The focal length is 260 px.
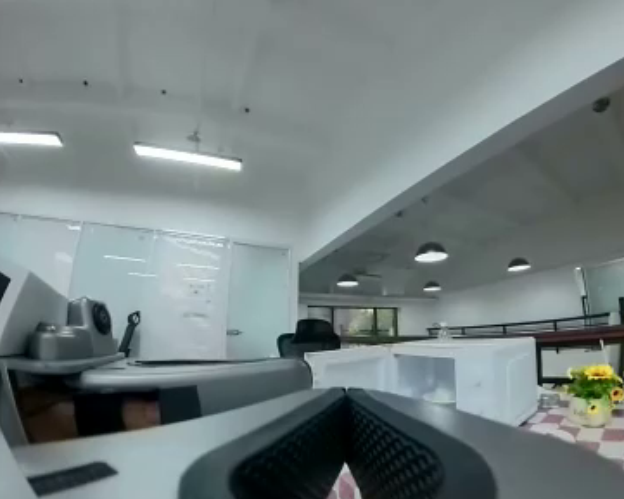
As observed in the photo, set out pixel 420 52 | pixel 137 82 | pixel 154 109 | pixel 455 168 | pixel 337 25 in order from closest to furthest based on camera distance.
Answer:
pixel 455 168 < pixel 420 52 < pixel 337 25 < pixel 137 82 < pixel 154 109

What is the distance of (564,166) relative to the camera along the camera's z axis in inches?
103.73

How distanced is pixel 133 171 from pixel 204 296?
7.336 feet

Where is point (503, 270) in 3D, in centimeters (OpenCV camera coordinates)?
(418.8, 41.2, 477.5)

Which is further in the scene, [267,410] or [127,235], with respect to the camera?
[127,235]

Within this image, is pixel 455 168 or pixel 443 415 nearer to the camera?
pixel 443 415

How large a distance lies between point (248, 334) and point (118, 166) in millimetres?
3253

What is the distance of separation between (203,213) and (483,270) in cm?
581.7

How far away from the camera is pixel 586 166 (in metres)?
2.46

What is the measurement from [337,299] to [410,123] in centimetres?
472.4

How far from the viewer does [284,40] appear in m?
2.29

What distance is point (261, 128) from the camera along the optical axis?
3.38 metres

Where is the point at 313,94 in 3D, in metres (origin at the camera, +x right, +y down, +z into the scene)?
(-0.020, -1.857, 2.902)

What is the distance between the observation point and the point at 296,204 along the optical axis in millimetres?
4446

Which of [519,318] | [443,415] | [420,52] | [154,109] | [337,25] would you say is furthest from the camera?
[519,318]

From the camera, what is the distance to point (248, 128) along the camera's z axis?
3389mm

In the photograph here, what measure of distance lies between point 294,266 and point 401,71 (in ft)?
9.92

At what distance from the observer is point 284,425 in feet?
0.24

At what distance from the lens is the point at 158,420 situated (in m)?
0.08

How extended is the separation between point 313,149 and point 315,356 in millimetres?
3353

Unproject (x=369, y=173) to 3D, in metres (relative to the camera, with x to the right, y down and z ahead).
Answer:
(0.565, -0.780, 2.560)

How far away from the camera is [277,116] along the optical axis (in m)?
3.28
